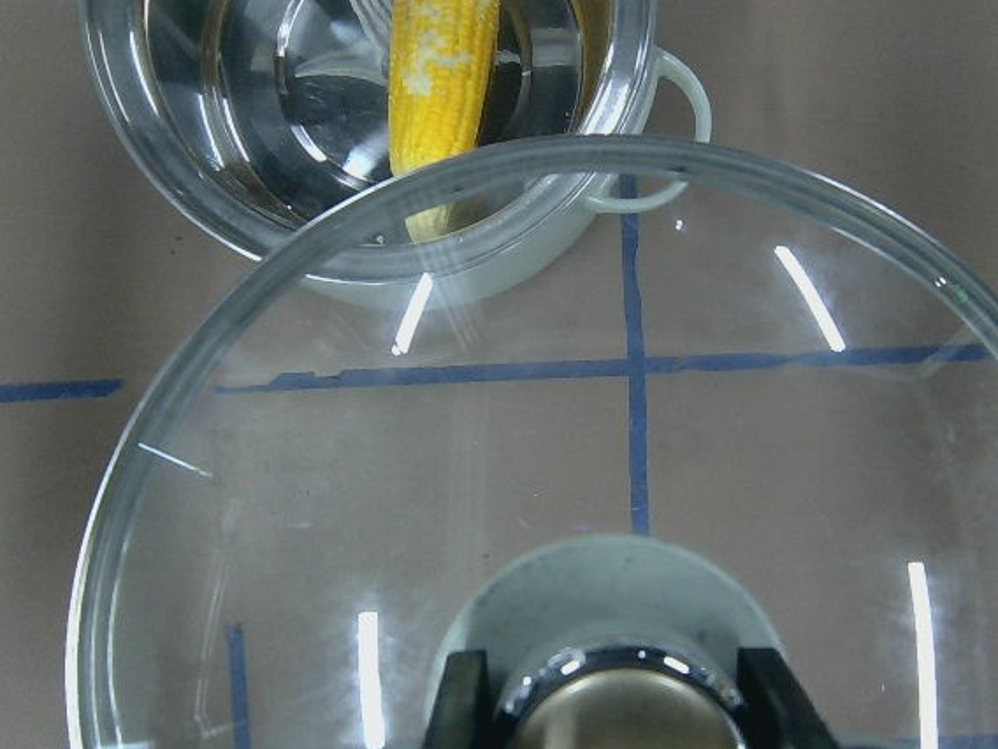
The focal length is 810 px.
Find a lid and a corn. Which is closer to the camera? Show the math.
Lid: pixel (756, 377), depth ≈ 48.1 cm
Corn: pixel (445, 16), depth ≈ 37.9 cm
Compare the depths: 37.9 < 48.1
Closer to the camera: corn
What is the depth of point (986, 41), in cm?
47.3
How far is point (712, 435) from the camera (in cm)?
48.2
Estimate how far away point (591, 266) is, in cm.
47.5
